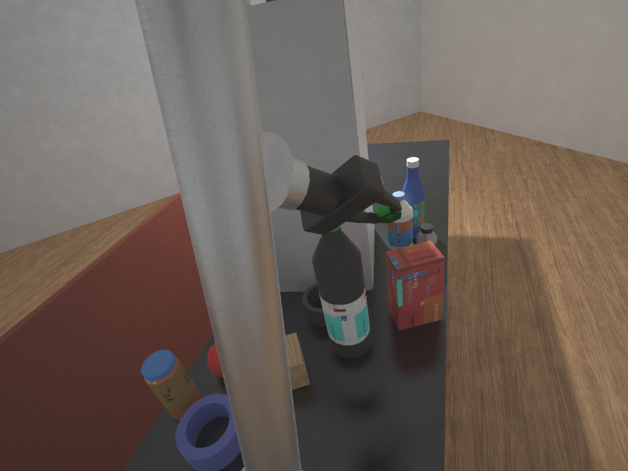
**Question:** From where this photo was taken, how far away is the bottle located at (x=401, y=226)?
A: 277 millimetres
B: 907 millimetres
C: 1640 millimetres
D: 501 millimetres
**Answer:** B: 907 millimetres

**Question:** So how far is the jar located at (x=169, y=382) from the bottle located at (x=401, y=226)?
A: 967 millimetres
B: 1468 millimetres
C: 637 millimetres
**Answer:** C: 637 millimetres

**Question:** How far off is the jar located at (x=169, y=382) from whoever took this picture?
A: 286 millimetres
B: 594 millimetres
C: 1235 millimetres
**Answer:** B: 594 millimetres

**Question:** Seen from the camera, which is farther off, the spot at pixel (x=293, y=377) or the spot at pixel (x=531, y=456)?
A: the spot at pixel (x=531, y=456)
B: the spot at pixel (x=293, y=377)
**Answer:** A: the spot at pixel (x=531, y=456)

